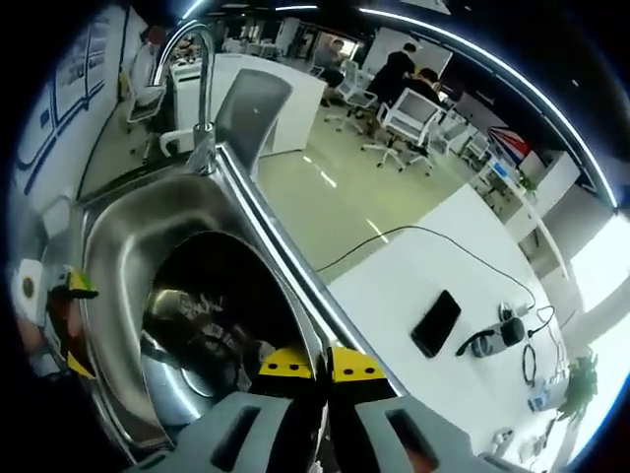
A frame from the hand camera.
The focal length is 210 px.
Prompt: What's the camera's distance to point (469, 144) (cm)?
Response: It's 358 centimeters away.

Prompt: what's the real distance point (411, 202) to point (223, 125)
Measure in cm.
Response: Looks like 192 centimeters.

Prompt: Checking: how far is point (215, 111) from my camera right now (cm)?
Response: Estimated at 106 centimeters.

Prompt: Measure how far point (215, 111) and point (446, 371) are from each other. Measure in cm.
Response: About 169 centimeters.

Prompt: depth of point (376, 174) relative to point (223, 125), how much more
Measure in cm.
Response: Around 143 centimeters, I think.

Prompt: How far away does point (411, 202) sit from the point where this was shot (cm)?
Response: I'd estimate 207 centimeters.

Prompt: how much further back is point (402, 194) compared to point (446, 371)
Measure in cm.
Response: Estimated 177 centimeters.

Prompt: Next, the distance between point (402, 194) and point (469, 144). Measure in cm.
Response: approx 339 centimeters

